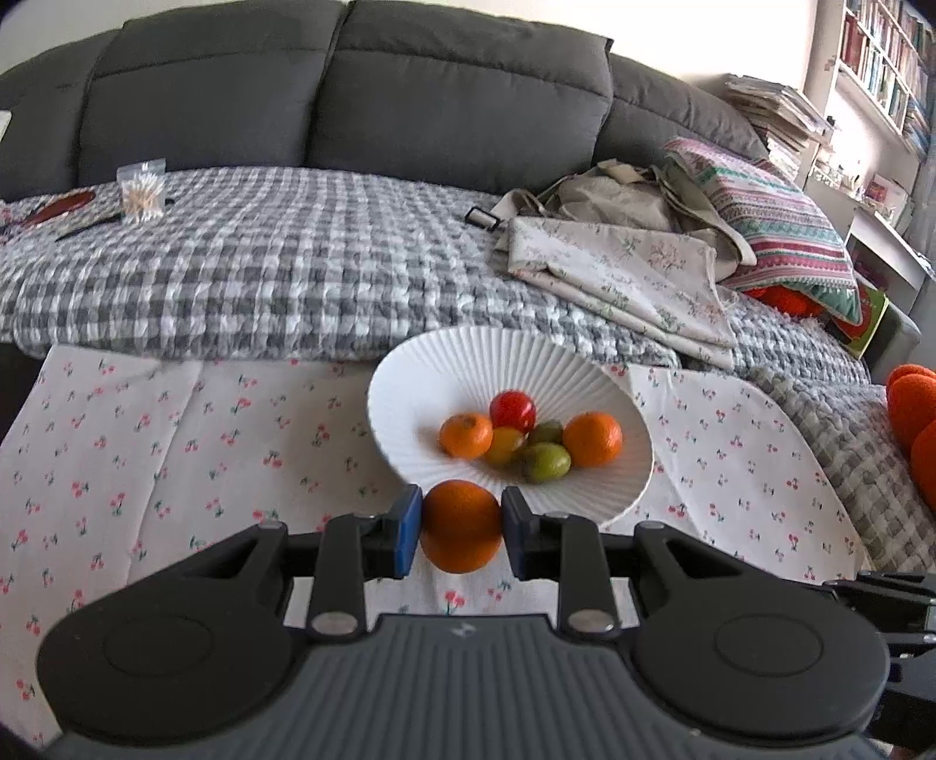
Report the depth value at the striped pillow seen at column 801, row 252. 0.519 m
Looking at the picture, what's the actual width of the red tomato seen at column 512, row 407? 0.035 m
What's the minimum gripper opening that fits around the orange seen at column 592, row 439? 0.040 m
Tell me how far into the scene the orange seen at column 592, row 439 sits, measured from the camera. 0.288 m
